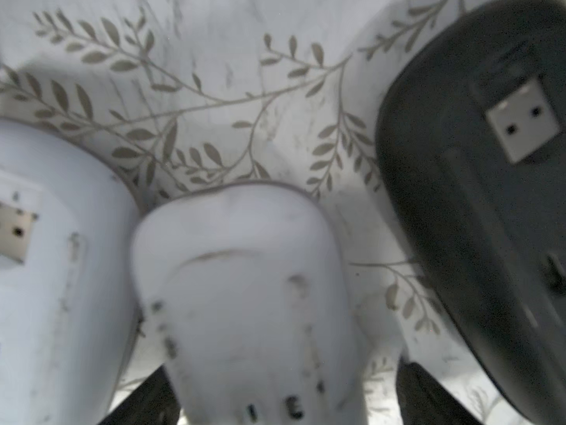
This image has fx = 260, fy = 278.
<question>Is it an upward or downward move in the gripper's image to point at the white mouse near (23, 260)?</question>
<answer>up</answer>
<question>which direction should the robot hand go, and how much, to face the dark mouse near (529, 220) straight on
In centimetres, please.</question>
<answer>5.4 cm to the right / 6.2 cm up</answer>
<question>quick check: the white mouse near (23, 260) left or right of the tool tip</question>
<answer>left</answer>
